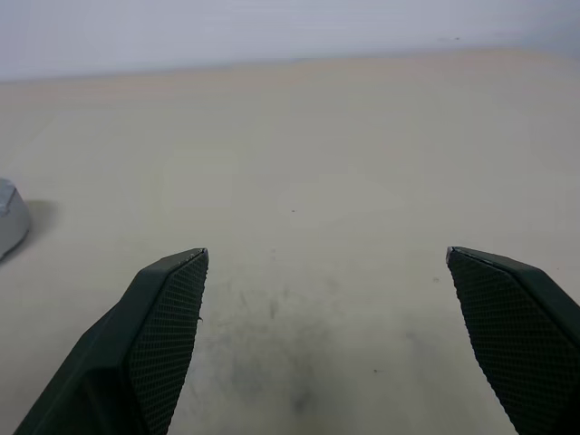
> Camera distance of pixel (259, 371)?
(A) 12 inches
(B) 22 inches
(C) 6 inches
C
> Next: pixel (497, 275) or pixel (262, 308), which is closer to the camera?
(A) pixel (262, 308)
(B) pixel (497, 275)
B
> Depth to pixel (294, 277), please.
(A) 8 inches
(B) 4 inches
A
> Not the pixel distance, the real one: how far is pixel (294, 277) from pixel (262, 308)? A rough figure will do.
1 inch
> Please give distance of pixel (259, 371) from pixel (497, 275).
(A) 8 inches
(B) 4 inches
B
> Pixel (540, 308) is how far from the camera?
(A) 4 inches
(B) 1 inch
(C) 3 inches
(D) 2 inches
C
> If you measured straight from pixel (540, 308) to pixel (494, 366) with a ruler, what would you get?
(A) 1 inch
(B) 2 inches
A
